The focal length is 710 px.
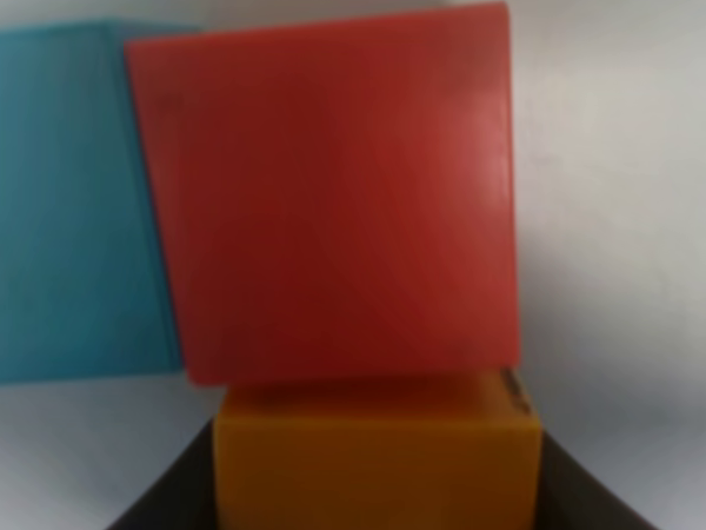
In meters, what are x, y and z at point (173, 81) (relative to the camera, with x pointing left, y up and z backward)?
(0.020, 0.020, -0.080)

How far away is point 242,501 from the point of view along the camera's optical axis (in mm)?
92

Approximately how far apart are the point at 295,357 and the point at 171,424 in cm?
5.6

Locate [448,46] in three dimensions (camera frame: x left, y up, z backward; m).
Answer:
(-0.010, 0.024, -0.078)

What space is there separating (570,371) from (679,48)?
5.8 centimetres

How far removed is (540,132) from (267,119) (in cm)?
5.8

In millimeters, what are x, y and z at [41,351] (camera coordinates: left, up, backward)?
(40, -11, -93)

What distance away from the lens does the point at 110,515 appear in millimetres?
141

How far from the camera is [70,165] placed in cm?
8.7

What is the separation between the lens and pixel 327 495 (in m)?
0.092

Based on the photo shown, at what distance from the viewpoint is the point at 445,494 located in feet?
0.301

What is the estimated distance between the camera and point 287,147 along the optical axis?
81 mm

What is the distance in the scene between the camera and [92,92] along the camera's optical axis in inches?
3.32

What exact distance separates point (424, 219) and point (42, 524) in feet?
0.352

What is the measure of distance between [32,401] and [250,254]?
0.073m

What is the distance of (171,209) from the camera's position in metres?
0.084

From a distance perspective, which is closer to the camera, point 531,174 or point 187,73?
point 187,73

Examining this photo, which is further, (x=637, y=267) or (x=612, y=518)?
(x=637, y=267)

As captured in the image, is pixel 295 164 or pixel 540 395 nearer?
pixel 295 164

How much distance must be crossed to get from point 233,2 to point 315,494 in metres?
0.078

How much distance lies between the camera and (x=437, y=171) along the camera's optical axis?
0.081 meters
